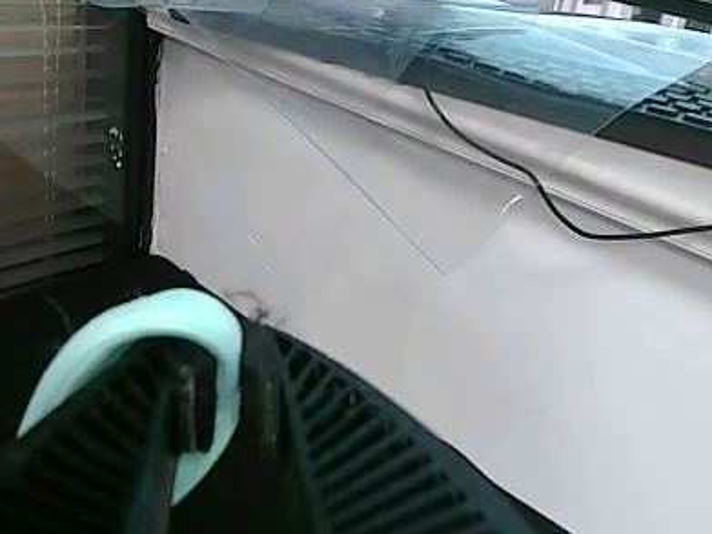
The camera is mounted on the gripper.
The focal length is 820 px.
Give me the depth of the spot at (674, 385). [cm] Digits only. 49
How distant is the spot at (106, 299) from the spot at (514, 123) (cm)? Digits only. 44
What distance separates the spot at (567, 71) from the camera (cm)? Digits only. 50
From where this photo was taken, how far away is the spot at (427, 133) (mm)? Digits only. 505
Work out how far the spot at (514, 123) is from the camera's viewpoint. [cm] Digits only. 48
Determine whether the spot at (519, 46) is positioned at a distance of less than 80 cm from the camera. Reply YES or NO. YES
